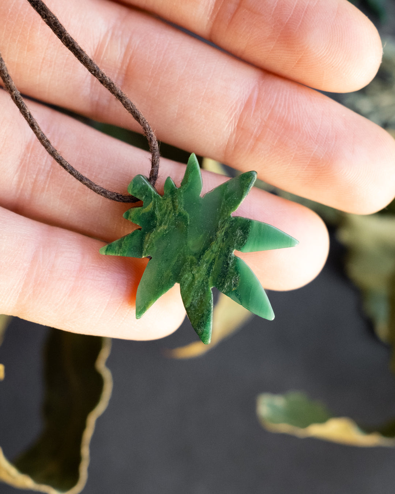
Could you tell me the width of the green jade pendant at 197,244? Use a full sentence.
A grasp on the green jade pendant at 197,244 requires a jaw opening of about 0.036 m.

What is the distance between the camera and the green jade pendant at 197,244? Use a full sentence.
The photo places the green jade pendant at 197,244 at a depth of 0.132 m.

